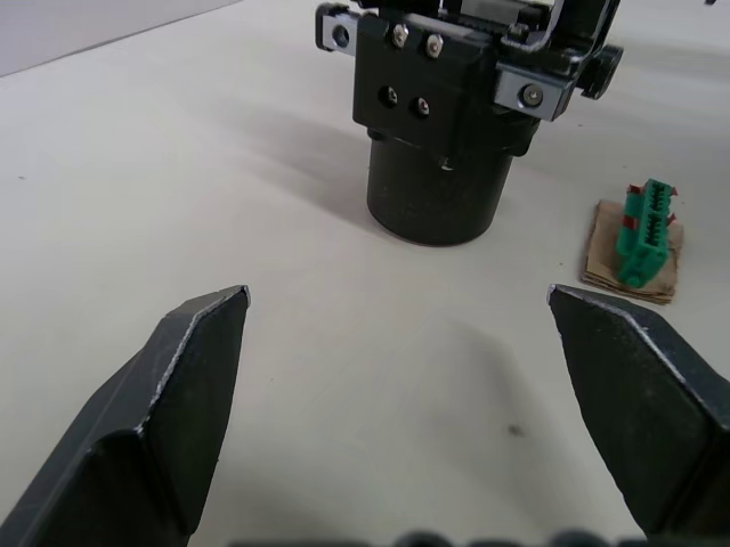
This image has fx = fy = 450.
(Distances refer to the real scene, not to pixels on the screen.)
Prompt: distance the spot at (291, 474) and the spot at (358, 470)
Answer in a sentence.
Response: It comes to 14 mm.

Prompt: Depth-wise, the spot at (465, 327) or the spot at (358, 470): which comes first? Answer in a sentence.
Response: The closer one is the spot at (358, 470).

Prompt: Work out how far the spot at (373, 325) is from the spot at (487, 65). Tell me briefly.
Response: Estimated: 71 mm.

